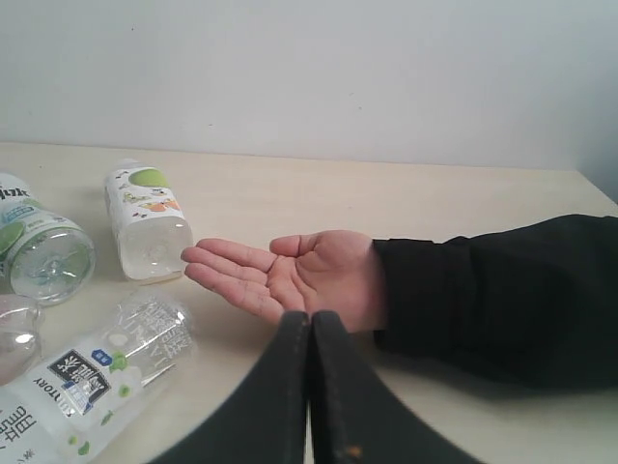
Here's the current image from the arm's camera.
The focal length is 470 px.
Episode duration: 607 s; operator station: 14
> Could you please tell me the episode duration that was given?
The episode duration given is 607 s.
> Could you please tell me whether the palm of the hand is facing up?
Yes, the palm of the hand is facing up.
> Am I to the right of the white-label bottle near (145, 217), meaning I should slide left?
Yep.
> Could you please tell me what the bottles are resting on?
The bottles are resting on a light-coloured tabletop.
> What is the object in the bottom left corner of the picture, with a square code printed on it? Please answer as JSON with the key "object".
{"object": "bottle"}
